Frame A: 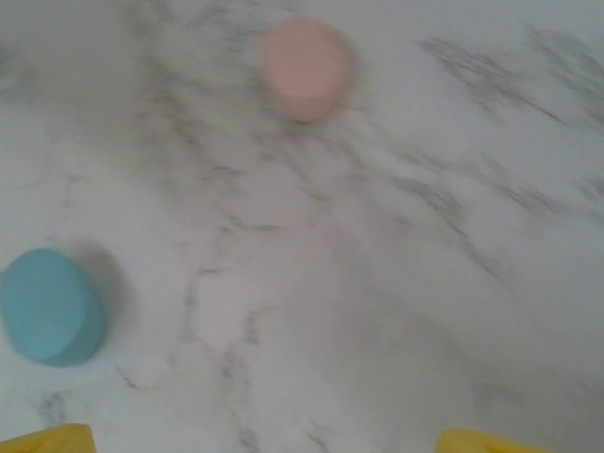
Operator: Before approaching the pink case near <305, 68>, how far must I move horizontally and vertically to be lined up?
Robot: You point straight at the pink case near <305, 68> after moving 2.0 cm to the right and 5.2 cm up.
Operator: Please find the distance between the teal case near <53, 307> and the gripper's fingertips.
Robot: The gap between the jaw tips and the teal case near <53, 307> is about 16.1 cm.
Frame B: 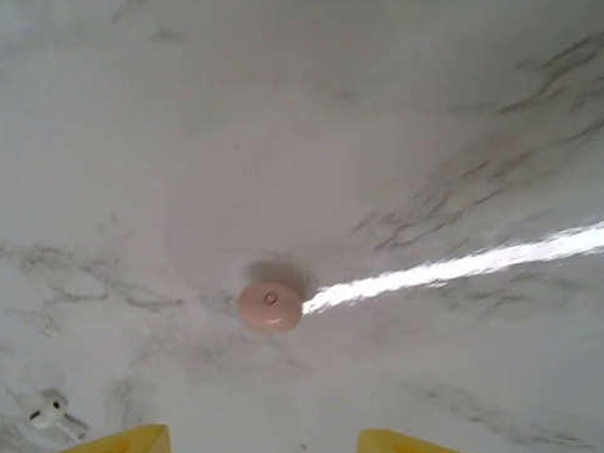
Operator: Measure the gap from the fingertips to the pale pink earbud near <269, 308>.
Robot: The Euclidean distance from the gripper fingertips to the pale pink earbud near <269, 308> is 6.6 cm.
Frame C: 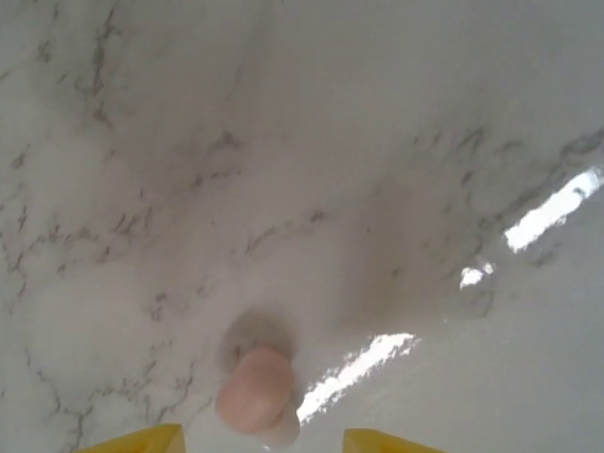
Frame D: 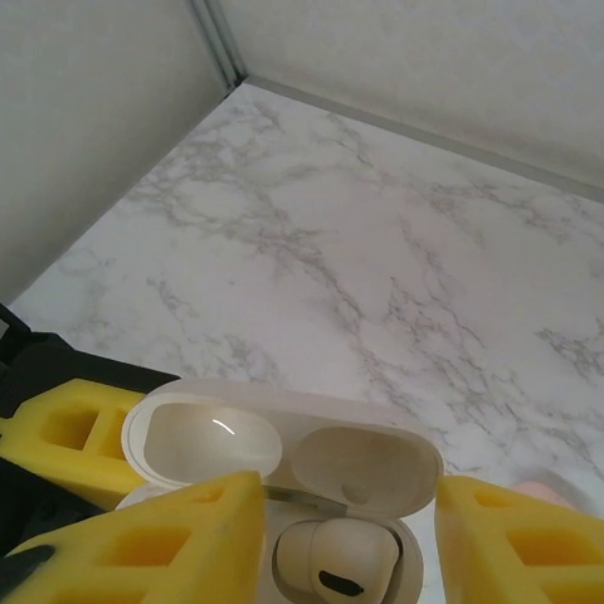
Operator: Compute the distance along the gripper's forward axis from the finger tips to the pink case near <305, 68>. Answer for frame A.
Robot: The gripper's remaining advance to be level with the pink case near <305, 68> is 19.8 cm.
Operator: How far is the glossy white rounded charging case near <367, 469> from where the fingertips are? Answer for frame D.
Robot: Distance from the claw tips to the glossy white rounded charging case near <367, 469> is estimated at 0.6 cm.
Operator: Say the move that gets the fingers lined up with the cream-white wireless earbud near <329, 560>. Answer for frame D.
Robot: The lateral and vertical move bringing the gripper in line with the cream-white wireless earbud near <329, 560> is 0.4 cm to the left and 0.7 cm down.
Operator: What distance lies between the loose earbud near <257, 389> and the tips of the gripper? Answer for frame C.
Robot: The distance from the fingertips to the loose earbud near <257, 389> is 1.6 cm.
